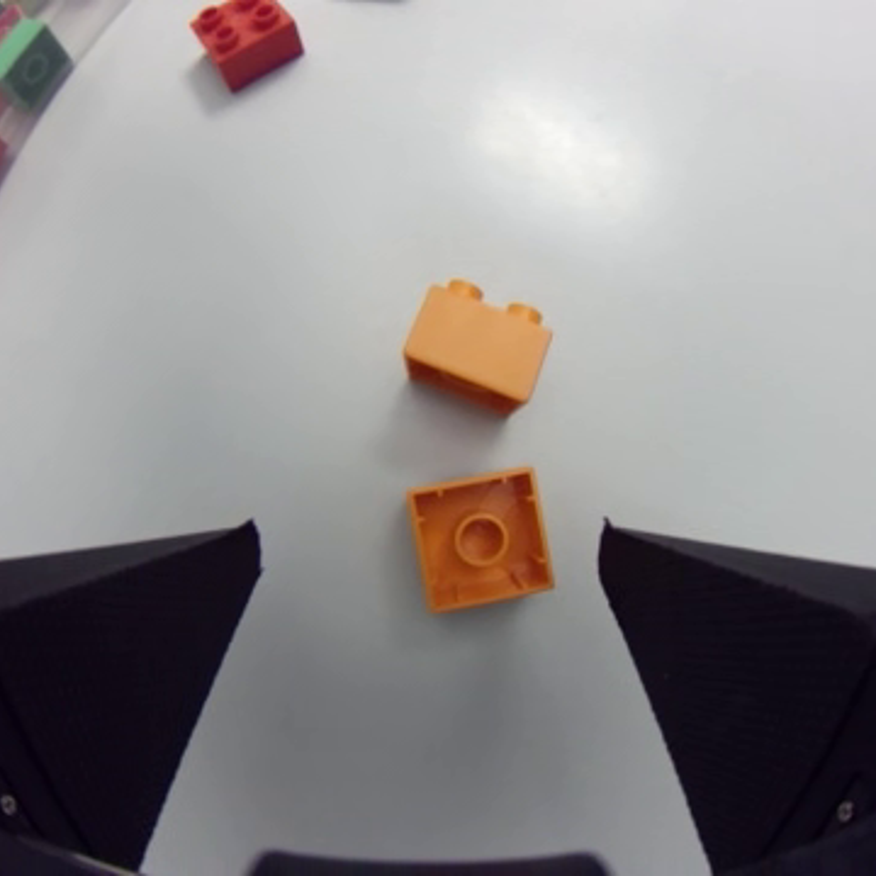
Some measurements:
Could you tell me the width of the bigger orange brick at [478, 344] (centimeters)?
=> 2.0 centimetres.
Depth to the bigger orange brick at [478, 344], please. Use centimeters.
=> 12.8 centimetres.
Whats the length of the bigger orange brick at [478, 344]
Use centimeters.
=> 3.1 centimetres.
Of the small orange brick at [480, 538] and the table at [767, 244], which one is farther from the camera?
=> The table.
